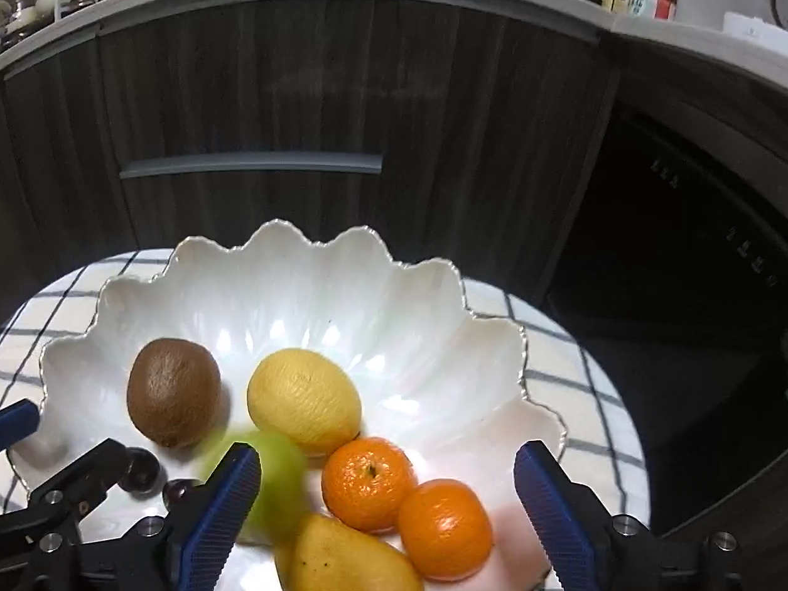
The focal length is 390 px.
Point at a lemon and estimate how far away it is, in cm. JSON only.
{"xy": [302, 397], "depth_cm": 18.0}
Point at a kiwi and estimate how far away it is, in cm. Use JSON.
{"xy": [172, 391], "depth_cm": 17.9}
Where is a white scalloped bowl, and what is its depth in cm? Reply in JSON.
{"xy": [437, 374], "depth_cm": 23.2}
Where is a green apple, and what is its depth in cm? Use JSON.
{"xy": [280, 505], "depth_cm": 15.1}
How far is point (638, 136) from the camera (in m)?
0.454
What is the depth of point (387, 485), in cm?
16.6
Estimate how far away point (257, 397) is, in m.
0.185
